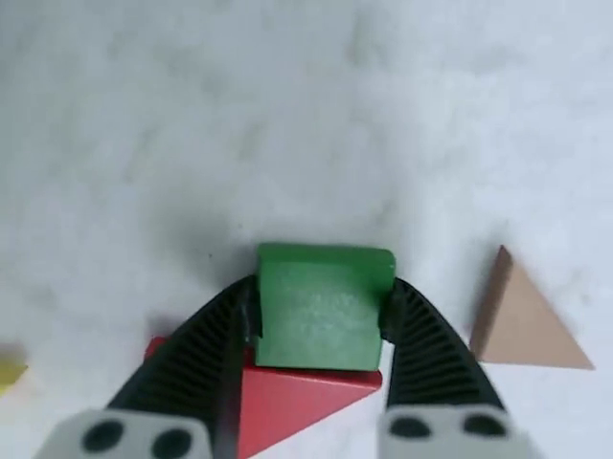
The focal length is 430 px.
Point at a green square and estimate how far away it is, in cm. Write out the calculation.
Position in the image: (322, 324)
Endpoints: (260, 304), (380, 310)
Size in pixels = √((380 − 260)² + (310 − 304)²) = 120 px
Actual size ≈ 3.1 cm
Distance from the camera = focal length × actual size ÷ size in pixels = 430 × 3.1 ÷ 120 = 11.1 cm
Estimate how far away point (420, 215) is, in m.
0.108
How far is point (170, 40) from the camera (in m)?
0.092
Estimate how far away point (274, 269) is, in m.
0.108
